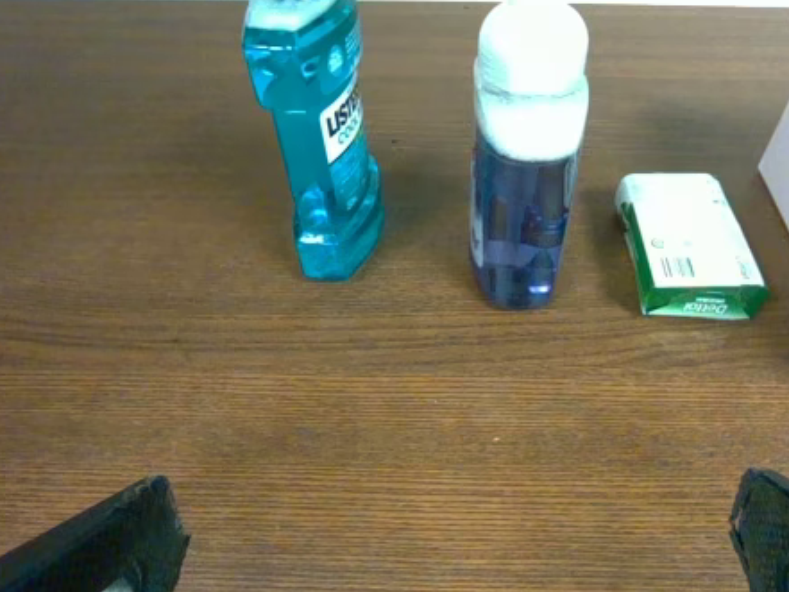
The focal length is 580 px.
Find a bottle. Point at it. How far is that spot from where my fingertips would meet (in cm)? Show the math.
Where the fingertips would meet: at (460, 506), depth ≈ 9.5 cm
Bottle: at (532, 92), depth ≈ 21.5 cm
Ahead = object depth - fingertip depth = 21.5 - 9.5 = 12.0 cm
Right of the fingertips ≈ 2.6 cm
Down from the fingertips ≈ -11.1 cm
Distance = sqrt(ahead^2 + right^2 + down^2) = sqrt(12.0^2 + 2.6^2 + (-11.1)^2) = 16.6 cm
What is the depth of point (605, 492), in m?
0.228
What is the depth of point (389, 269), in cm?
30.9
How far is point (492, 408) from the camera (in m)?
0.252
